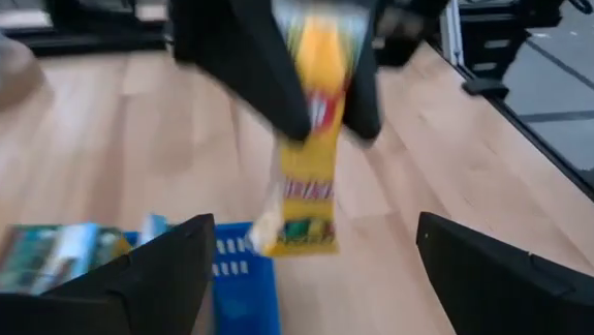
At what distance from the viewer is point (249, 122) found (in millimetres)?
392

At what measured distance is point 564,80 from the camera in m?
2.115

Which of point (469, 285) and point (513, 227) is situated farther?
point (513, 227)

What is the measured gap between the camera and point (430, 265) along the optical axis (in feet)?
0.325

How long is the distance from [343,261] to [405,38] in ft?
0.560

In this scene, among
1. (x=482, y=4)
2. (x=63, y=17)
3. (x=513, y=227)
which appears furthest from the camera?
(x=482, y=4)

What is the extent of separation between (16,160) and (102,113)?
0.332ft

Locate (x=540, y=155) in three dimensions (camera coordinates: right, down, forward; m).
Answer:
(0.269, -0.013, 0.373)

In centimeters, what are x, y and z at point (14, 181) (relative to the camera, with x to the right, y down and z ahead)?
(-27.5, 1.4, 31.6)

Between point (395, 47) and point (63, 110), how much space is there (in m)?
0.394

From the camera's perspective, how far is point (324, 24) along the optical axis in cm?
10.8

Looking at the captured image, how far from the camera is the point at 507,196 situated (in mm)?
328

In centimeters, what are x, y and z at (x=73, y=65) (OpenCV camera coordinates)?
(-32.0, -14.6, 46.8)

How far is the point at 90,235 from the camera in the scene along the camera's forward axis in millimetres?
161

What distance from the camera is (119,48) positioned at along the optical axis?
49.5 cm

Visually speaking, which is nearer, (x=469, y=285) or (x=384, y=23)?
(x=469, y=285)

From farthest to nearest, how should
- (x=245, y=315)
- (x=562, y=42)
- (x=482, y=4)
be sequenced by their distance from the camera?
(x=562, y=42), (x=482, y=4), (x=245, y=315)

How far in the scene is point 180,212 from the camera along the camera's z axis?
29.8 centimetres

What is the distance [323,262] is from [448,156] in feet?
0.634

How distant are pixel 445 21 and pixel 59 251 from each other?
1.846ft

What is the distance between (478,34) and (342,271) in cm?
54.4

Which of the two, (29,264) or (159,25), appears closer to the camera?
(29,264)

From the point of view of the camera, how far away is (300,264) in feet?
0.879
